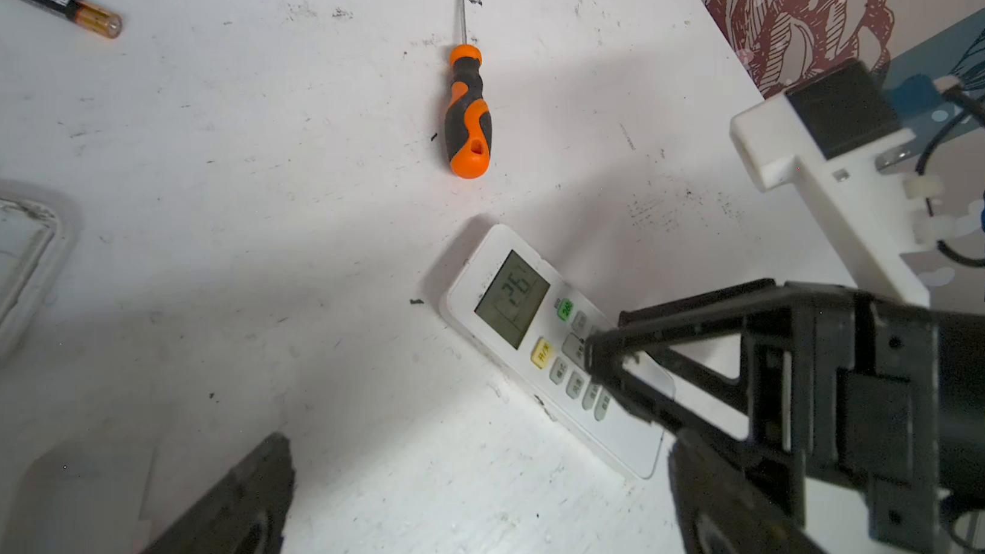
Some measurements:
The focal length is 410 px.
Distance from the fingertips to the remote control seen at column 528, row 315: 4.2 in.
